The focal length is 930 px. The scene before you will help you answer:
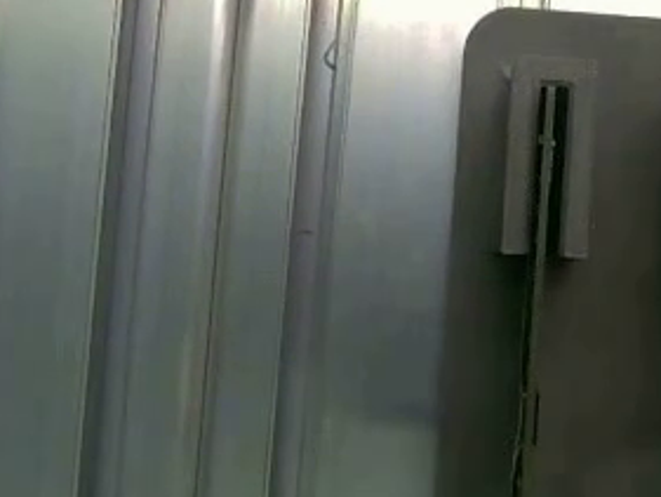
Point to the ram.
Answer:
(532, 352)

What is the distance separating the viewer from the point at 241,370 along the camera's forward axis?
7.71 inches

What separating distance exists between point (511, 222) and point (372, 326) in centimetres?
4.2

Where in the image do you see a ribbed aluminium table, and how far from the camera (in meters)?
(64, 232), 0.201 meters

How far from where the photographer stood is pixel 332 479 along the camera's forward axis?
0.192m

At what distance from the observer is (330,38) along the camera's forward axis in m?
0.194

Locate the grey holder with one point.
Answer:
(631,422)

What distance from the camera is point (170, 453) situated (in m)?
0.198

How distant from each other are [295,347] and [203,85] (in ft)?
0.188

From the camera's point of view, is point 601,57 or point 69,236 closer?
point 601,57

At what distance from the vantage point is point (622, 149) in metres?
0.179

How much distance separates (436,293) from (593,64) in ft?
0.185

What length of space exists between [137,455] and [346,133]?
0.079 metres

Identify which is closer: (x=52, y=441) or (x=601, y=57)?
(x=601, y=57)

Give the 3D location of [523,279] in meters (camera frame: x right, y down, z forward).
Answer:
(0.039, 0.006, 0.182)

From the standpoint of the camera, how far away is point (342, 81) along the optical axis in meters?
0.193

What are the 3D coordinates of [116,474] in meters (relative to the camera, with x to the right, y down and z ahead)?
(-0.043, 0.046, 0.200)

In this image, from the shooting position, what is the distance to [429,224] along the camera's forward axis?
18.9cm

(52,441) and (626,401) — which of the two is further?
(52,441)

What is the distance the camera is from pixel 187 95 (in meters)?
0.198
